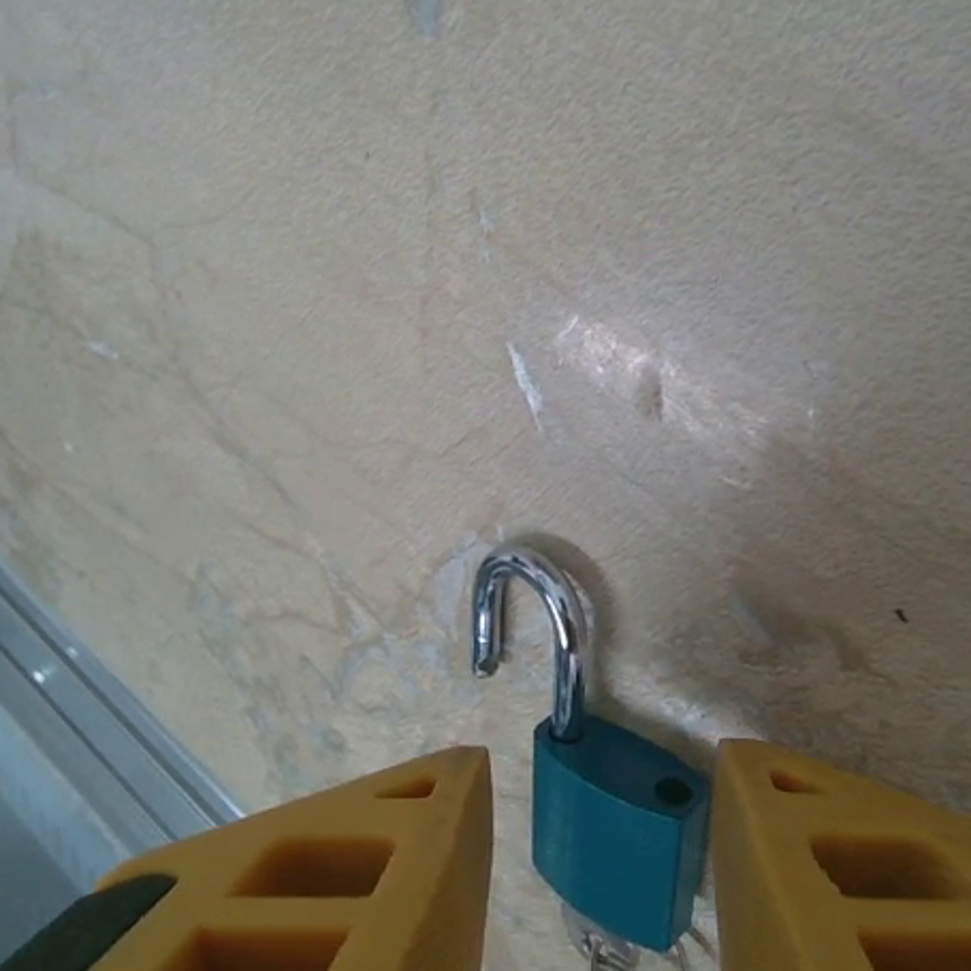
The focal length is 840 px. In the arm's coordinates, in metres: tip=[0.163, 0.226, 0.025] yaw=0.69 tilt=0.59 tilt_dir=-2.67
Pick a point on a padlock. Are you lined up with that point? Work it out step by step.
Padlock: pixel (619, 809)
Where the gripper would land: (680, 707)
Error right in the picture ≈ -0.003 m
Error up in the picture ≈ -0.010 m
Picture right, in the arm's axes = (cos(yaw), sin(yaw)) = (cos(0.69), sin(0.69)) = (0.771, 0.637)
Picture up, in the arm's axes = (-sin(yaw), cos(yaw)) = (-0.637, 0.771)
Move = error right × picture right + error up × picture up = -0.003 × (0.771, 0.637) + (-0.010) × (-0.637, 0.771) = (0.004, -0.010) m
Goal = tip + move = (0.163, 0.226) + (0.004, -0.010) = (0.167, 0.216) m
Length of the move = √(0.004² + (-0.010)²) = 0.011 m
Lined up (within 0.02 m)? 0.011 < 0.02, so yes
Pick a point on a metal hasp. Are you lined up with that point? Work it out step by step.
Metal hasp: pixel (511, 560)
Where the gripper would land: (680, 707)
Error right in the picture ≈ -0.025 m
Error up in the picture ≈ 0.015 m
Picture right, in the arm's axes = (cos(yaw), sin(yaw)) = (cos(0.69), sin(0.69)) = (0.771, 0.637)
Picture up, in the arm's axes = (-sin(yaw), cos(yaw)) = (-0.637, 0.771)
Move = error right × picture right + error up × picture up = -0.025 × (0.771, 0.637) + 0.015 × (-0.637, 0.771) = (-0.029, -0.004) m
Goal = tip + move = (0.163, 0.226) + (-0.029, -0.004) = (0.134, 0.222) m
Length of the move = √((-0.029)² + (-0.004)²) = 0.029 m
Lined up (within 0.02 m)? 0.029 ≥ 0.02, so no
